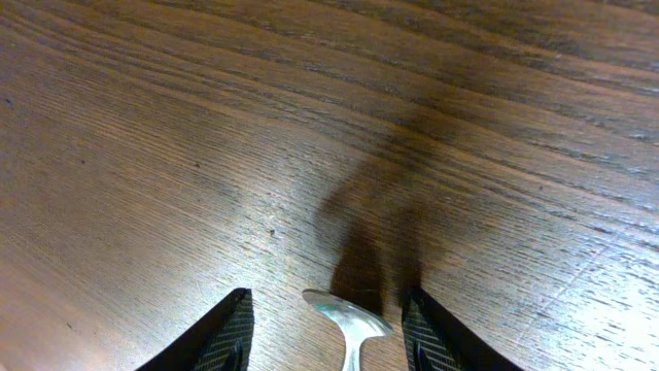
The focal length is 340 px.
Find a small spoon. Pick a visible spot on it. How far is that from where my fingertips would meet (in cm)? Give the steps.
Where the fingertips would meet: pixel (327, 304), depth ≈ 9.5 cm
Small spoon: pixel (362, 325), depth ≈ 10.7 cm
Forward = object depth − fingertip depth = 10.7 − 9.5 = 1.2 cm
Right of the fingertips ≈ 1.1 cm
Down from the fingertips ≈ 1.1 cm
Straight-line distance = √(forward² + right² + down²) = √(1.2² + 1.1² + 1.1²) = 2.0 cm
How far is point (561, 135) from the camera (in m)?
0.064
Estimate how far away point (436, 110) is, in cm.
7.2
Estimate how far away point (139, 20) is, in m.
0.094
